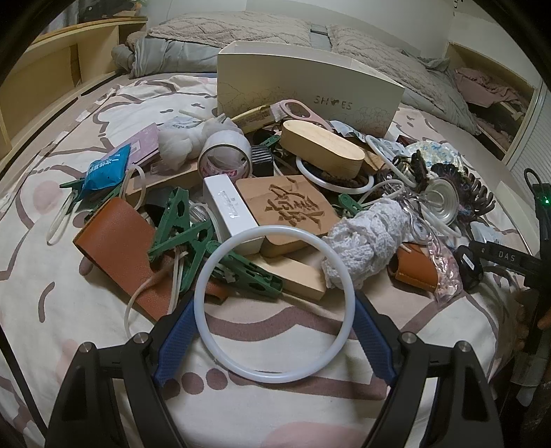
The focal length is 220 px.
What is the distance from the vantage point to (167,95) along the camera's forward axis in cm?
38.6

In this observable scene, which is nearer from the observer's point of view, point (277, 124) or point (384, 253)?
point (384, 253)

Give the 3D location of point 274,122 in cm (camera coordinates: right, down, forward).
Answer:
(-0.1, -12.1, 23.5)

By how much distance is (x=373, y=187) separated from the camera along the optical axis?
0.620ft

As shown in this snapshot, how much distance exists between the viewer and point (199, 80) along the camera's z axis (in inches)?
16.77

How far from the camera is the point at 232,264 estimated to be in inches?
4.68

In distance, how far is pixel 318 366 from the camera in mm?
91

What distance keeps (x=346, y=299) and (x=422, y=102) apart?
1168 mm

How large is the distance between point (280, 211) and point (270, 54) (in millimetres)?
239

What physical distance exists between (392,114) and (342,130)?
0.18 m

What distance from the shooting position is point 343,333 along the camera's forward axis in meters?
0.10

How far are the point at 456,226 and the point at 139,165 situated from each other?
358mm

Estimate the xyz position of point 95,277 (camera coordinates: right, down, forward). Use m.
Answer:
(-0.125, 0.035, 0.107)

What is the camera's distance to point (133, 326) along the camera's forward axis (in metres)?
0.10

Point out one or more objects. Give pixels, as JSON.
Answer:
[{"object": "white ring", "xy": [276, 303]}]

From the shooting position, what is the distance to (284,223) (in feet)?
0.48

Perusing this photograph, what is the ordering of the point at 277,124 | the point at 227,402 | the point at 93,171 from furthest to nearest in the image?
the point at 277,124
the point at 93,171
the point at 227,402

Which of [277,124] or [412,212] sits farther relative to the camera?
[277,124]
